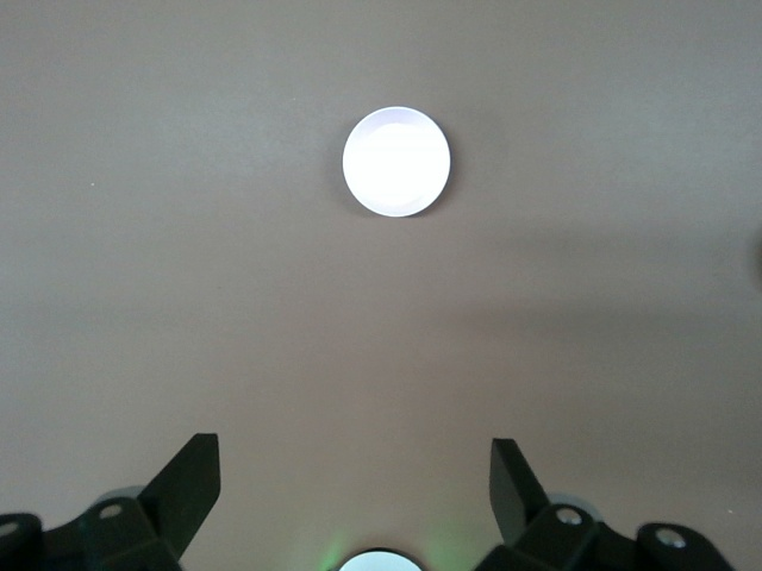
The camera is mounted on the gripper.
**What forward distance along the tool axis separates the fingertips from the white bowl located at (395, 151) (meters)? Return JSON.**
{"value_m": 0.398}

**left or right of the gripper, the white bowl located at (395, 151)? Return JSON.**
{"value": "right"}

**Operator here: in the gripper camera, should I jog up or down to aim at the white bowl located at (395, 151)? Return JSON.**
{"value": "up"}

